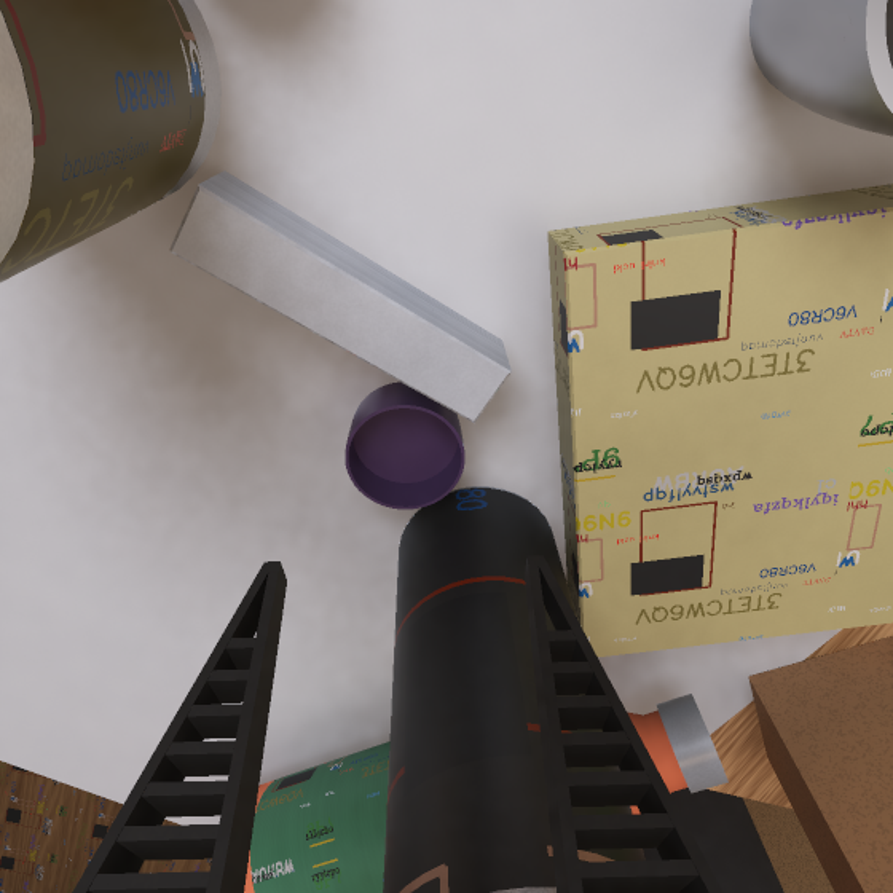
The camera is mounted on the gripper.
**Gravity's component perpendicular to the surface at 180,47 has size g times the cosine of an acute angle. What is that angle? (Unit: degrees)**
90

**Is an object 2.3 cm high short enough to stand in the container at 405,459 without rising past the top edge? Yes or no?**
no

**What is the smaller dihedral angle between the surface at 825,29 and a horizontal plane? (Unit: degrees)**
89

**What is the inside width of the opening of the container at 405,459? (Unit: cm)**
3.3

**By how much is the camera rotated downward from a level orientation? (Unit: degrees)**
61

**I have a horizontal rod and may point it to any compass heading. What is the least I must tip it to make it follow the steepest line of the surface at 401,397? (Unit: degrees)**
90

